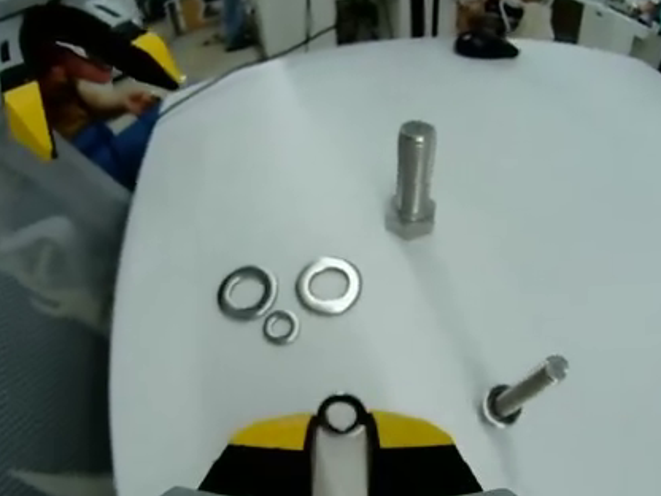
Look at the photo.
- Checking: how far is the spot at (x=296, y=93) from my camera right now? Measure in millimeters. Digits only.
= 354
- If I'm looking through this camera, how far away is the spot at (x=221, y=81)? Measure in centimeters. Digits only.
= 41.9
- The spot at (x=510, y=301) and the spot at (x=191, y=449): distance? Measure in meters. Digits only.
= 0.184
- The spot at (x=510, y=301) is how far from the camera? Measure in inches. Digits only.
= 6.5
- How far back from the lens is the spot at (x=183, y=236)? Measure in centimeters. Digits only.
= 22.6
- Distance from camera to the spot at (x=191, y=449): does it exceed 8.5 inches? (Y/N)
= N
